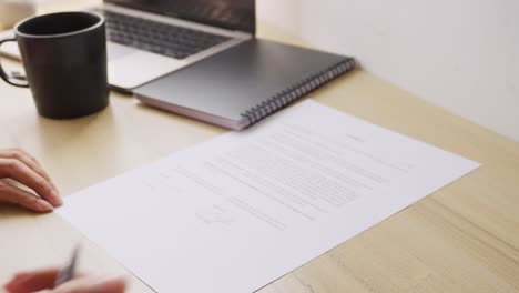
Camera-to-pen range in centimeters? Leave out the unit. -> 73.3
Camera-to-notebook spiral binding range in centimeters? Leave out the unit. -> 94.7
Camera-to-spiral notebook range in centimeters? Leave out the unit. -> 95.2
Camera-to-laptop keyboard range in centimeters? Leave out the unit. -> 108.9
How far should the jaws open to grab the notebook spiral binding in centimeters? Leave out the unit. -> 1.4
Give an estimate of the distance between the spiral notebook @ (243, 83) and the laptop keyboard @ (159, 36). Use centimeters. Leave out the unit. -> 18.3
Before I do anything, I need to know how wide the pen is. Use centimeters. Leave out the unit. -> 1.0
